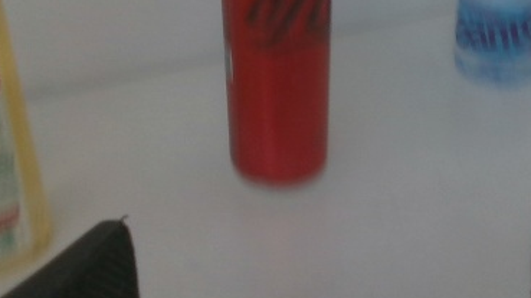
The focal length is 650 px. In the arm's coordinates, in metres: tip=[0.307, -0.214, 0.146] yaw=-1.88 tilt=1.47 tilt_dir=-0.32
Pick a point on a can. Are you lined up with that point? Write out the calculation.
Can: at (278, 38)
Where the gripper would land if lowered vertically: below the image
Gap right in the image: about -0.018 m
Gap up in the image: about 0.203 m
Image right, in the arm's axes = (cos(yaw), sin(yaw)) = (cos(-1.88), sin(-1.88)) = (-0.304, -0.953)
Image up, in the arm's axes = (-sin(yaw), cos(yaw)) = (0.953, -0.304)
Move = gap right * image right + gap up * image up = -0.018 * (-0.304, -0.953) + 0.203 * (0.953, -0.304) = (0.199, -0.045) m
Goal = tip + move = (0.307, -0.214) + (0.199, -0.045) = (0.506, -0.259) m
Distance to move = sqrt(0.199^2 + (-0.045)^2) = 0.204 m
Lined up (within 0.02 m)? 0.204 >= 0.02, so no
